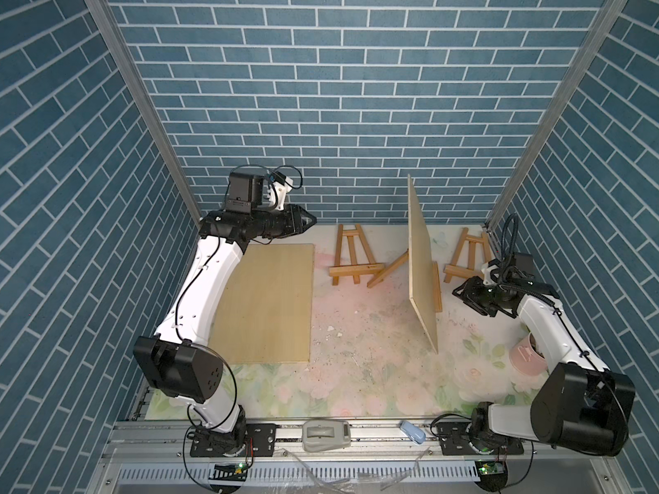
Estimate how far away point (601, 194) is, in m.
0.756
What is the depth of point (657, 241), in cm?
62.8
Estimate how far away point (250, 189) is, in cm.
58.2
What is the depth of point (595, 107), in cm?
77.5
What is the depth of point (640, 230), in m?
0.660
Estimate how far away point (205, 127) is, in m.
0.951
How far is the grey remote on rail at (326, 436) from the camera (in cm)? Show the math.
Edge pixels: (326, 420), (326, 452)
Real size ≈ 7.7 cm
Apparent size = 452 − 420 = 32 px
Focal length ≈ 300 px
Distance = focal length × real size ÷ apparent size = 300 × 7.7 ÷ 32 = 72.2 cm
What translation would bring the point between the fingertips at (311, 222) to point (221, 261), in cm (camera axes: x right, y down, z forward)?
-12.6, 8.9, -25.7
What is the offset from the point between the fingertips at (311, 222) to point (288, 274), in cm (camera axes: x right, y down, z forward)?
-10.4, 15.3, 30.5
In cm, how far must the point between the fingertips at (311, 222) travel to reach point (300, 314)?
35.7
